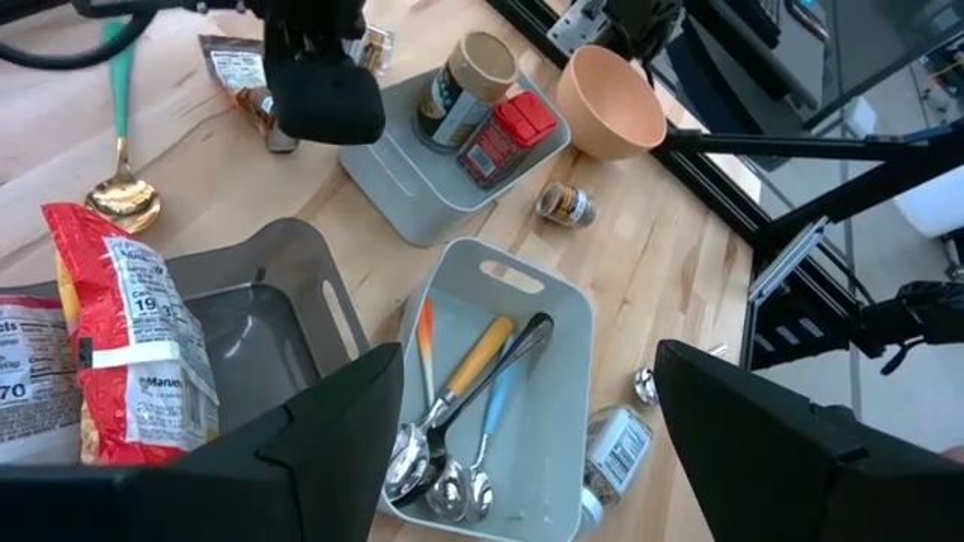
Assuming the lens faces south, is the packet at [148, 411] west or east of the tan handle at [487, 347]?
East

If the packet at [148, 411] tows the tan handle at [487, 347] behind it, which way is the pair heading in the image, right or left?
Left

With equal real widths, which would appear wider in the image: the packet at [148, 411] or the tan handle at [487, 347]?
The packet

